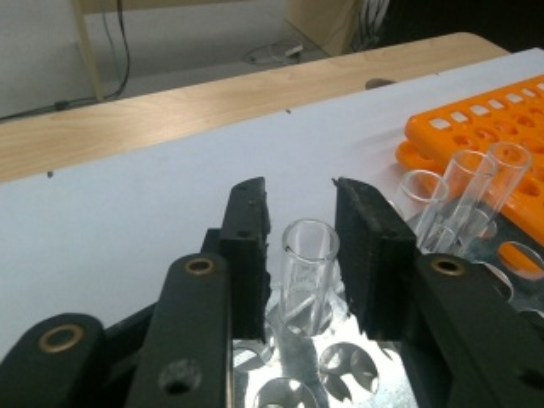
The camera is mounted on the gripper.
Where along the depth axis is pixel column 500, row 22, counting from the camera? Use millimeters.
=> 1103 mm.
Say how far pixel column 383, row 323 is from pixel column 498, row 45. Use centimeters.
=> 133.9 cm.
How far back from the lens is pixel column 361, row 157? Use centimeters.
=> 30.4 cm.
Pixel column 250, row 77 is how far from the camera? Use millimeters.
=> 411 mm.
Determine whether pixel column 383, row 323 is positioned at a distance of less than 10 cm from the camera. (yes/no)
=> Yes.
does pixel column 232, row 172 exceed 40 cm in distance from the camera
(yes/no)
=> No.
